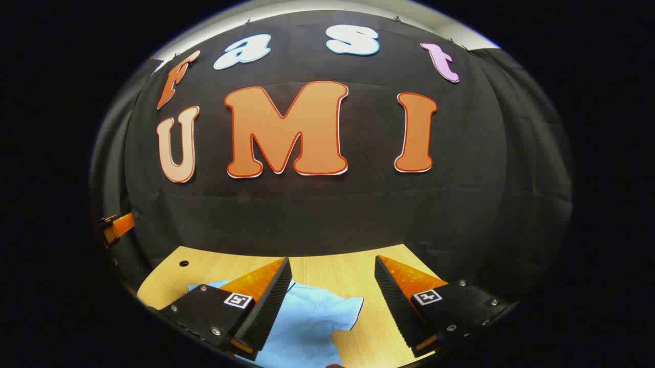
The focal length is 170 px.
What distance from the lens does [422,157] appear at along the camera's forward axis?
1.608 ft

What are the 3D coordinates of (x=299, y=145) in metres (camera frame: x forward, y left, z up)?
(0.430, 0.081, 0.131)

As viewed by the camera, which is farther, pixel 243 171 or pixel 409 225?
pixel 409 225

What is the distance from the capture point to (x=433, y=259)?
642 mm

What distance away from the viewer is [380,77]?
39.7cm

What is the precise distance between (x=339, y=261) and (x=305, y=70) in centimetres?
73.4

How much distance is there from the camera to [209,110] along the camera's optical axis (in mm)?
357

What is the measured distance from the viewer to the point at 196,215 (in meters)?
0.463

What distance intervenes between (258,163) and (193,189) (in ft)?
0.938

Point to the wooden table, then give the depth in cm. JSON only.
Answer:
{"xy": [337, 270], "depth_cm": 49.6}

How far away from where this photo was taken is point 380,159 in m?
0.477

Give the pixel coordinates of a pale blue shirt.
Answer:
(307, 322)

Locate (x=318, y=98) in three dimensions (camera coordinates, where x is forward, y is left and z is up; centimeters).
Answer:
(39.7, 3.0, 28.6)

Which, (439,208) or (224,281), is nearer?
(224,281)

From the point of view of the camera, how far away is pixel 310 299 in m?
0.358

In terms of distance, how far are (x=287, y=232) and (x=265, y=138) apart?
354 millimetres

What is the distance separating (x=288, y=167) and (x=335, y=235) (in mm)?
313

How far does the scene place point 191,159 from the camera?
397 mm
